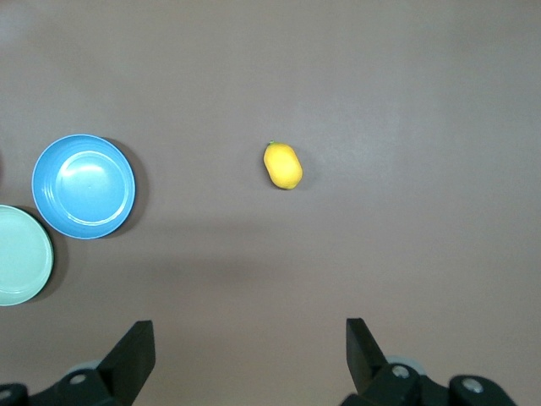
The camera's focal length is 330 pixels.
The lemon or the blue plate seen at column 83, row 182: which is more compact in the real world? The lemon.
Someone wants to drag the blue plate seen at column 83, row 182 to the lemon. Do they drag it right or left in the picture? Right.
